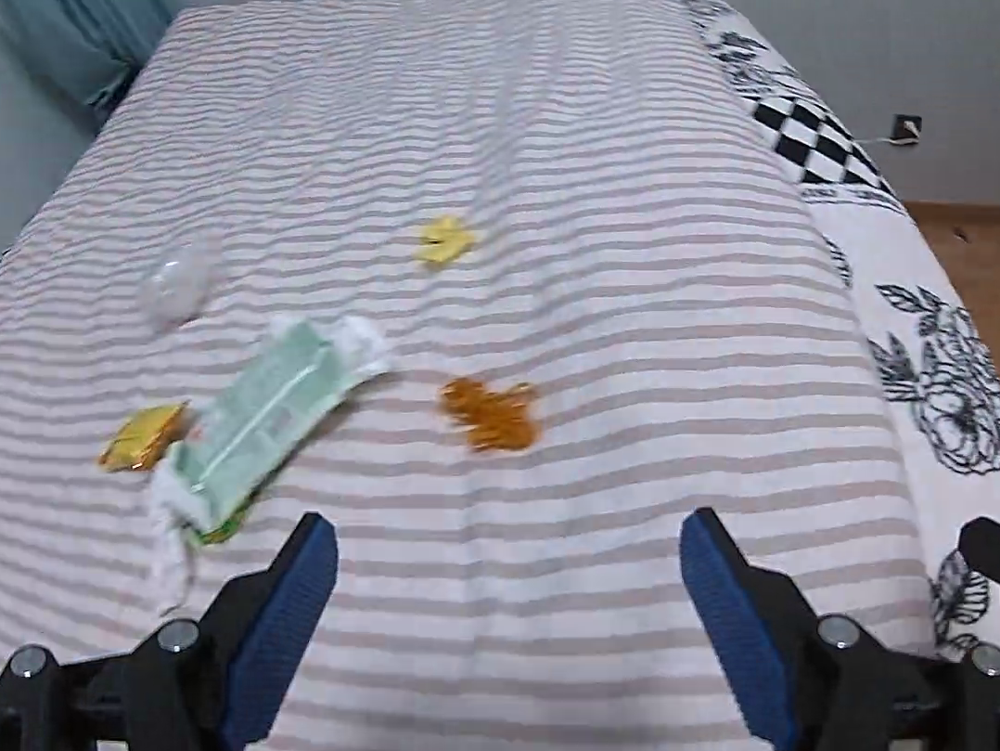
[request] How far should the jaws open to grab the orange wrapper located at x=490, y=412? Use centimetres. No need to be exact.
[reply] 4
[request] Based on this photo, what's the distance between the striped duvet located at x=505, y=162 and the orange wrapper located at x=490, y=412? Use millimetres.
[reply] 274
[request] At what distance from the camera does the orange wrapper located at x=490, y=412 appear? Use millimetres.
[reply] 344
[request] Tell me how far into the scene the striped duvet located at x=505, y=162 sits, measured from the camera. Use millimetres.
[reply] 506
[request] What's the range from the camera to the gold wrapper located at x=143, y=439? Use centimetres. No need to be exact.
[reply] 35
